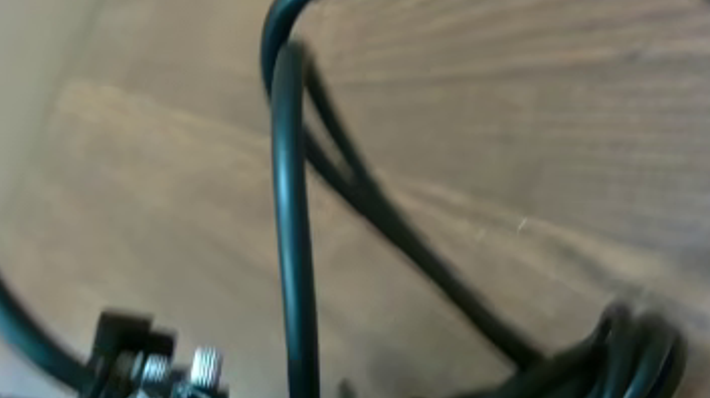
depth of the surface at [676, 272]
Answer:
0.222 m.
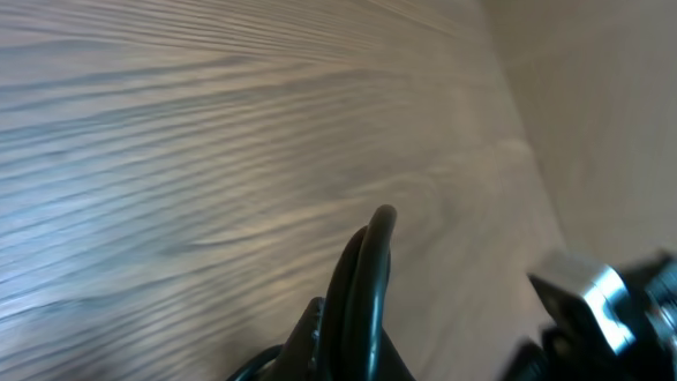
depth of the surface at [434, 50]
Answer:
0.560 m.
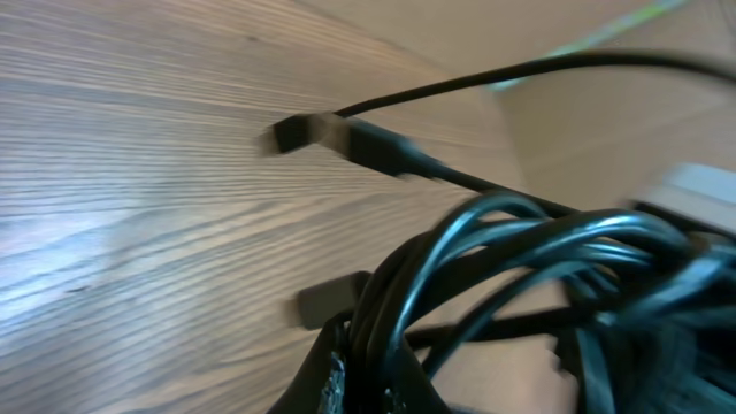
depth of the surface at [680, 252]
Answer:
0.106 m.
